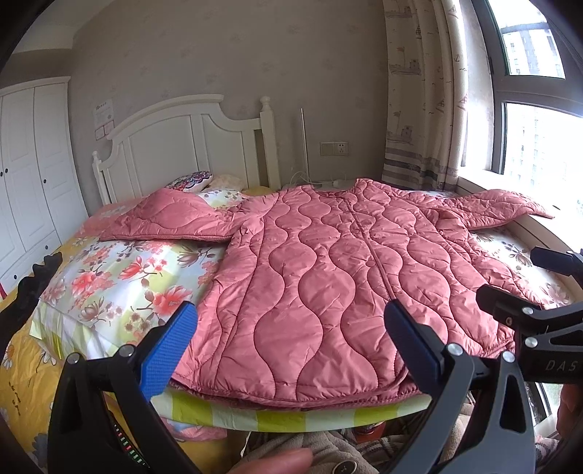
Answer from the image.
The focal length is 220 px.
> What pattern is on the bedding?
It has pink and red flowers with leaves on a pale background.
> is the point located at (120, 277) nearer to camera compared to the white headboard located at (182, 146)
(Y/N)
Y.
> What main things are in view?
Bed, quilted garment, wardrobe, curtain, window, gripper
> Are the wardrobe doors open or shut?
Shut
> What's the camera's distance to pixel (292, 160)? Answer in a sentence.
As far as I can tell, pixel (292, 160) is 132.9 centimeters from the camera.
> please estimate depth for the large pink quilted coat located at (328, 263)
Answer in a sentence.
The large pink quilted coat located at (328, 263) has a depth from the camera of 33.8 centimeters.
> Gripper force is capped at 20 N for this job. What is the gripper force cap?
The gripper force is capped at 20 N.
